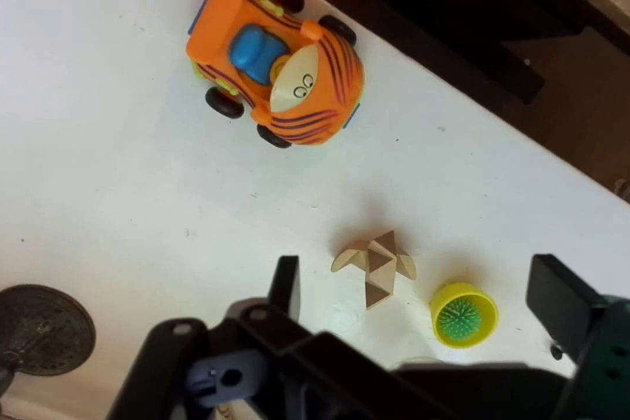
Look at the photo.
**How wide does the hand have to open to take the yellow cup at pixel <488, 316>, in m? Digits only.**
0.06

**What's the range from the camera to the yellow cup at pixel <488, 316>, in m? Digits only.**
0.36

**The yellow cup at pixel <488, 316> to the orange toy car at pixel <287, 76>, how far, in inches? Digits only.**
10

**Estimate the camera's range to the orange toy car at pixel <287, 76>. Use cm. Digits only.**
26

